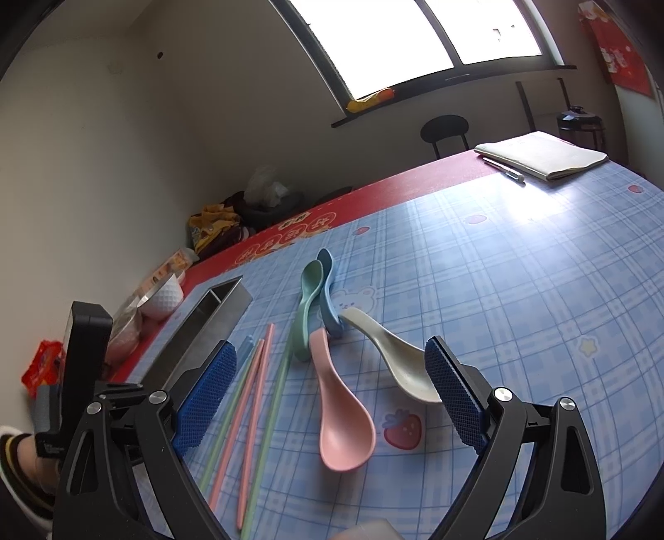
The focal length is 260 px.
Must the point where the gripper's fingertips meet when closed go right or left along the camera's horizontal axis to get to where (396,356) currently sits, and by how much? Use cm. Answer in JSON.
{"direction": "right", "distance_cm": 4.6}

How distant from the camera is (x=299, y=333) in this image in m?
0.232

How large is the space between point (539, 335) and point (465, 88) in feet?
4.283

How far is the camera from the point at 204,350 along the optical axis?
0.284 metres

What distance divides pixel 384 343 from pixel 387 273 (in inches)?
4.33

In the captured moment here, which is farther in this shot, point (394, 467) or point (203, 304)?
point (203, 304)

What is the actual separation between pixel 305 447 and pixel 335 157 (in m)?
1.293

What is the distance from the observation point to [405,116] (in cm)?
102.4

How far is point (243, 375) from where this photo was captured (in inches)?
9.56

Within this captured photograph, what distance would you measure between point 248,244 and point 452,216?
0.562m

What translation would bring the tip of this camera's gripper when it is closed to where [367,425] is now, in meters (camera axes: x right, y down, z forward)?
(0.022, 0.051, 0.001)

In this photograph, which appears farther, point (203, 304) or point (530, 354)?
point (203, 304)

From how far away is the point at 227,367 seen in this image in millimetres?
103

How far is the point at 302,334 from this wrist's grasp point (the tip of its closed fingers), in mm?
104

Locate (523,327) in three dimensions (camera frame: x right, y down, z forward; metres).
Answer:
(0.135, 0.035, 0.137)

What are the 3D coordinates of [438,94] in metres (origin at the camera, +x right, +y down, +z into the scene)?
(0.528, -0.870, 0.915)

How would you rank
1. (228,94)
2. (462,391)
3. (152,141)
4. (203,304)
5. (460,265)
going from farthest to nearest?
(228,94) > (152,141) > (203,304) > (460,265) > (462,391)

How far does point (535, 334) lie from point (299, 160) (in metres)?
1.343

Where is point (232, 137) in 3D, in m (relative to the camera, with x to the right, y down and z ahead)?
(-0.540, -0.787, 1.237)

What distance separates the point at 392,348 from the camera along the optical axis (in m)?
0.171

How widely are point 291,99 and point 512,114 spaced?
114.7 cm

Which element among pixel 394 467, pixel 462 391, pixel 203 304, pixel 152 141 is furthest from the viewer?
pixel 152 141

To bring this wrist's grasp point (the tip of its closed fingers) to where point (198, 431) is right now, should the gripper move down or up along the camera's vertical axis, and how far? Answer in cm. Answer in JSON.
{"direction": "down", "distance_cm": 1.9}

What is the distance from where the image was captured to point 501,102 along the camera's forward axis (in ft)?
2.731

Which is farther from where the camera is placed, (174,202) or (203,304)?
(174,202)

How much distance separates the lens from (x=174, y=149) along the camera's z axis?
1.103 meters

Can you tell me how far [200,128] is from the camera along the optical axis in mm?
1221
